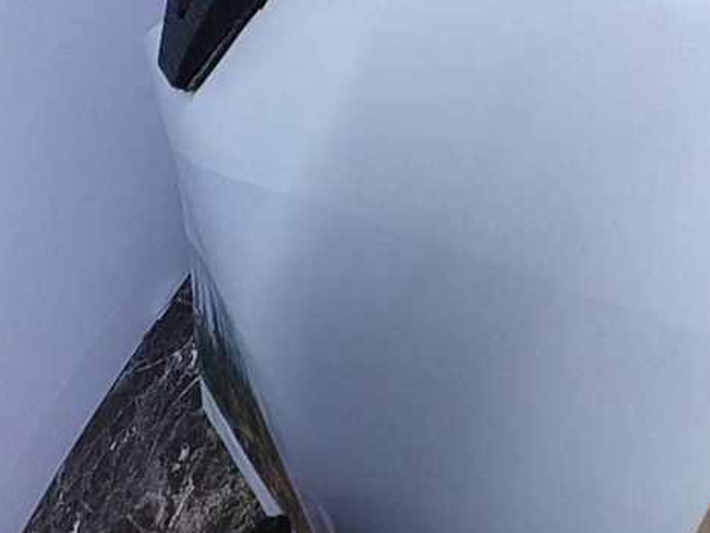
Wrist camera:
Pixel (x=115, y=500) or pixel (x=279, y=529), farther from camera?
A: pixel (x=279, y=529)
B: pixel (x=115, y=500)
B
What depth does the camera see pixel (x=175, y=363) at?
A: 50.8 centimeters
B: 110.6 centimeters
A
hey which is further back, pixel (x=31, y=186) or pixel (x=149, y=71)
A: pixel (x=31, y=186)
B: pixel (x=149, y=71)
B
